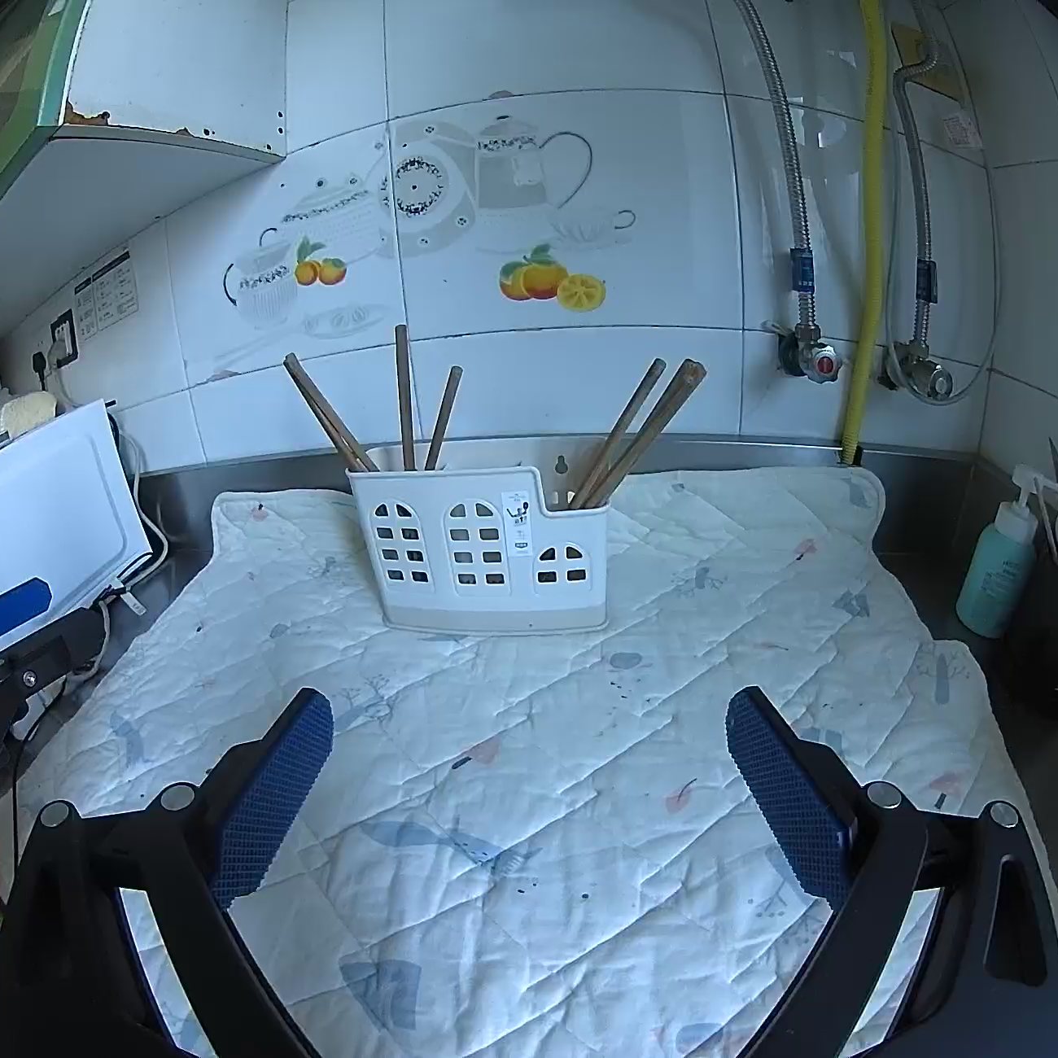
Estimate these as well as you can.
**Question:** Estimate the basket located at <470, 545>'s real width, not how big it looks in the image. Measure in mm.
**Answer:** My estimate is 185 millimetres.

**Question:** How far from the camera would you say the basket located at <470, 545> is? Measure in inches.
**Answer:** Maybe 14.5 inches.

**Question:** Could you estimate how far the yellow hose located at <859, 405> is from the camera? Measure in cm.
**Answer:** Somewhere near 40.8 centimetres.

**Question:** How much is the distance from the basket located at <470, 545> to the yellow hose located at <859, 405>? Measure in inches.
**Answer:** Straight line: 15.9 inches.

